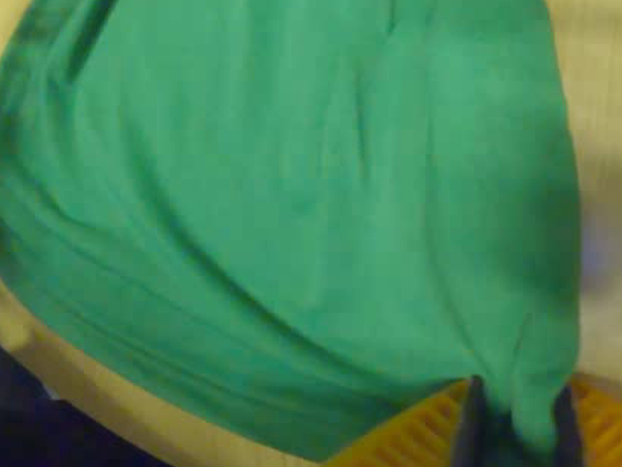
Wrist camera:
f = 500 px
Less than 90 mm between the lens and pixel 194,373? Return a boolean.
False
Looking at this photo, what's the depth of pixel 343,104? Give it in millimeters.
152 mm
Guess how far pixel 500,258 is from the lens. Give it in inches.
5.1 in
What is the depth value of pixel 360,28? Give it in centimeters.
15.3 cm
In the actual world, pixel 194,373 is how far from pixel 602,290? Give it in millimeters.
148 mm
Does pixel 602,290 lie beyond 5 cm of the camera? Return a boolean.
True
